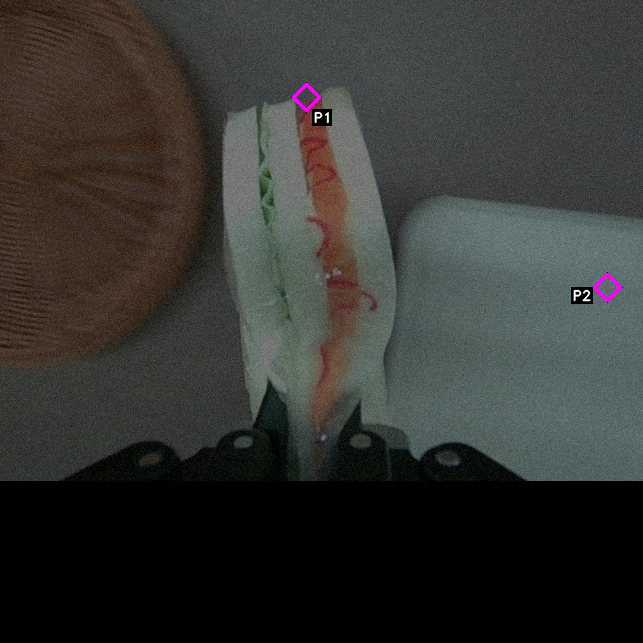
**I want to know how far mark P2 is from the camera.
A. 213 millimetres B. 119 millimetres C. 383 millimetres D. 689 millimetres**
C. 383 millimetres

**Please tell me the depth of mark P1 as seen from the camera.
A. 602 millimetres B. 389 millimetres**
B. 389 millimetres

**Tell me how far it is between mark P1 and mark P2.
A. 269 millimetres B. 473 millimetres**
A. 269 millimetres

